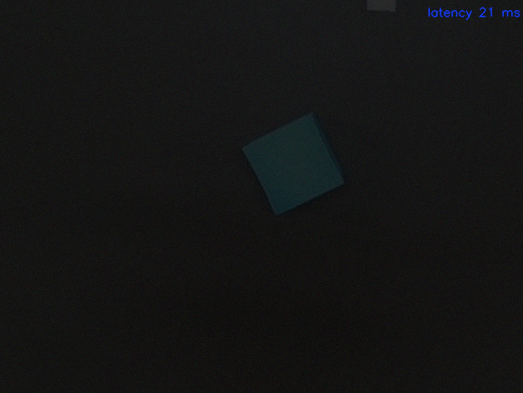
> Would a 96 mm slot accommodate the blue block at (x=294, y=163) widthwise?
Yes.
